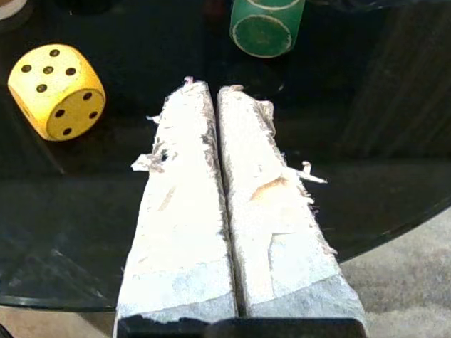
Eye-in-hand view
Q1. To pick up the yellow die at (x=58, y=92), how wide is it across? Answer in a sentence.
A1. I'd put it at 0.055m.

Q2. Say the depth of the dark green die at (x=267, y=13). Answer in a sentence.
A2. Its depth is about 0.331m.

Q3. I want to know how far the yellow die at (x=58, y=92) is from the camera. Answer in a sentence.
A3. Its depth is about 0.293m.

